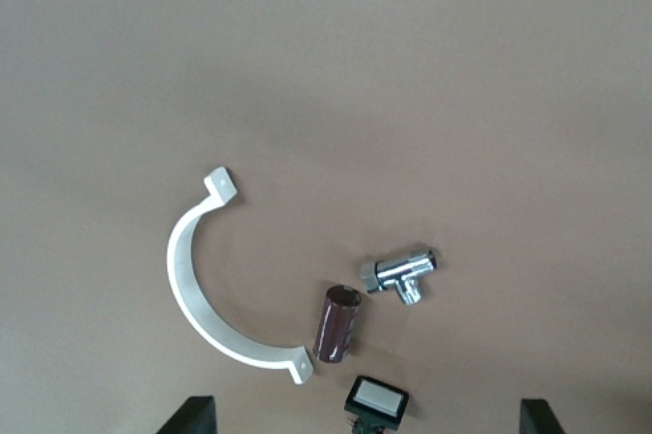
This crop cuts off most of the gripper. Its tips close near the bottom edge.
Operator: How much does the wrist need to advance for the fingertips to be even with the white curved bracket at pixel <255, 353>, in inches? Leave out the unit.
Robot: 11.7
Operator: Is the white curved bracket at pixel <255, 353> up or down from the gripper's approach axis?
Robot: down
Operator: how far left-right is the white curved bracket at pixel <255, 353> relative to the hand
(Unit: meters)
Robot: 0.121 to the left
